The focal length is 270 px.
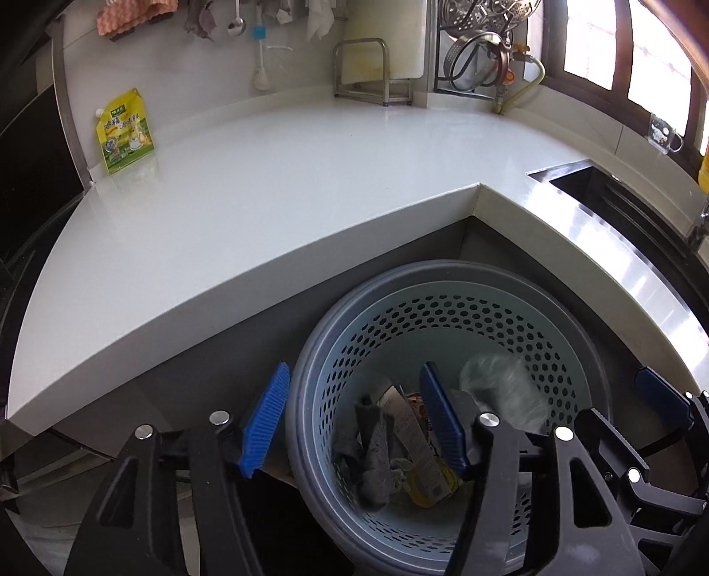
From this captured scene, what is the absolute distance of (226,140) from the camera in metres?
0.345

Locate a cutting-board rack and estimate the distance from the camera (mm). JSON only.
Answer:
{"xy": [372, 75], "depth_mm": 456}

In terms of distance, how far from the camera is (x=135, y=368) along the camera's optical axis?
129 mm

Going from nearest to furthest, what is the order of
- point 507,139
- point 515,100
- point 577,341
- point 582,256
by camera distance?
point 582,256
point 577,341
point 507,139
point 515,100

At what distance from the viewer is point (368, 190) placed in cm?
19.9

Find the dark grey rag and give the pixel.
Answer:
[372,452]

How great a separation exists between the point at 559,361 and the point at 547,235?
126 millimetres

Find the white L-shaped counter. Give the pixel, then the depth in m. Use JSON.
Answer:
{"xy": [266, 199], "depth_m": 0.195}

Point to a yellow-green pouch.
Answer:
[124,133]

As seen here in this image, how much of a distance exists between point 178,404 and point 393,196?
23.7cm

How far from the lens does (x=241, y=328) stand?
0.573 feet

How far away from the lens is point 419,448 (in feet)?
1.090

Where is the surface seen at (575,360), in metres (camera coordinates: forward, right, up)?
(0.187, 0.207, -0.060)

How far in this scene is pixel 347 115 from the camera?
16.02 inches

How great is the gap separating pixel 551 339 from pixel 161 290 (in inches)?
12.83

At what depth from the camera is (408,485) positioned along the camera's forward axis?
1.005 feet

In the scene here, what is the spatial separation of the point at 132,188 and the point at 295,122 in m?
0.287

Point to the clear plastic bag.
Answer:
(500, 390)

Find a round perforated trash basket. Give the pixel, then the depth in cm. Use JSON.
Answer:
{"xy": [478, 305], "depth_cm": 26.3}

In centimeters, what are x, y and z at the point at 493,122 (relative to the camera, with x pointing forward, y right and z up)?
(46.5, 31.7, 39.8)

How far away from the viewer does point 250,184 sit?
0.217 m

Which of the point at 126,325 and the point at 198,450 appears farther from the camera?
the point at 126,325

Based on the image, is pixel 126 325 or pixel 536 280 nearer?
pixel 126 325
